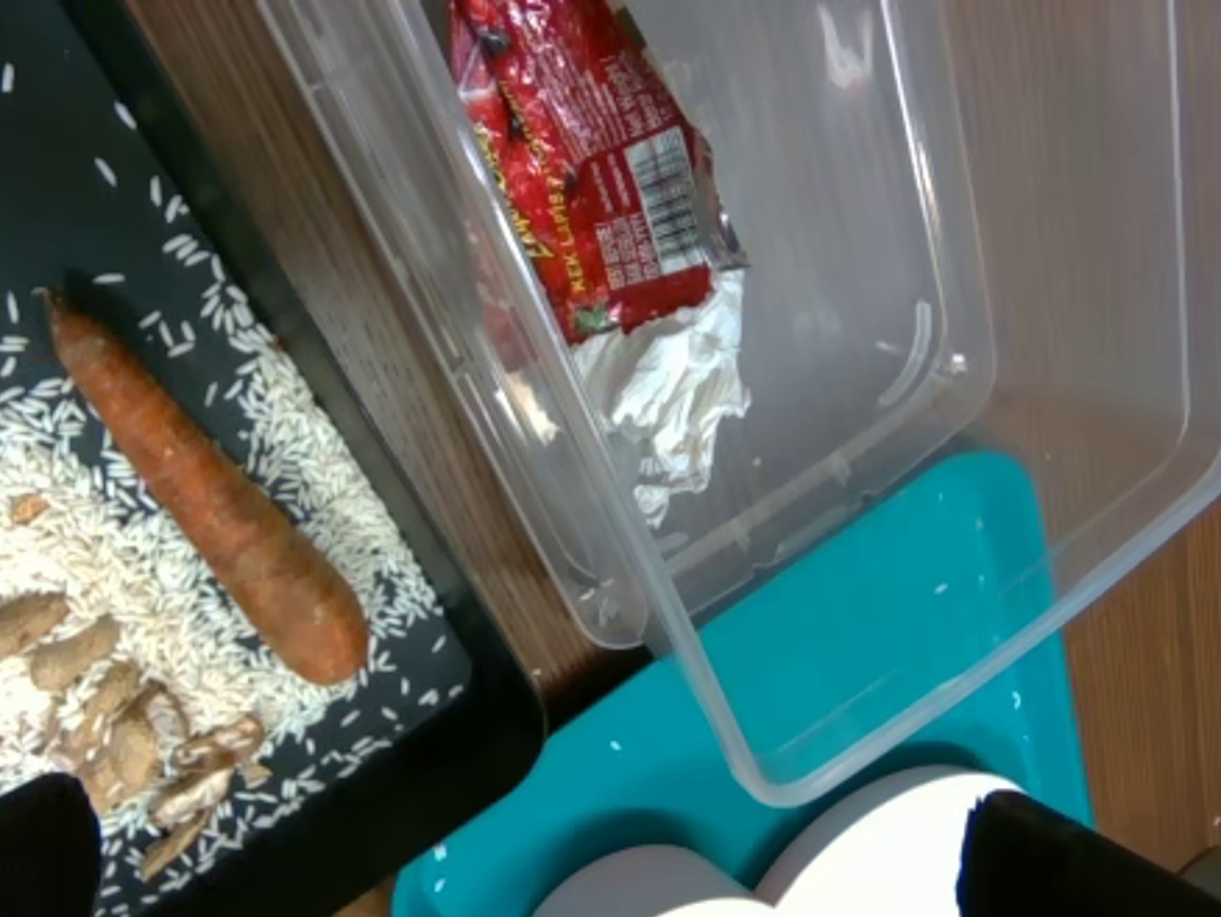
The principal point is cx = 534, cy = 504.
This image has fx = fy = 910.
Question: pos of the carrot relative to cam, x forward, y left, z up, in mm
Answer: (244, 68, -19)

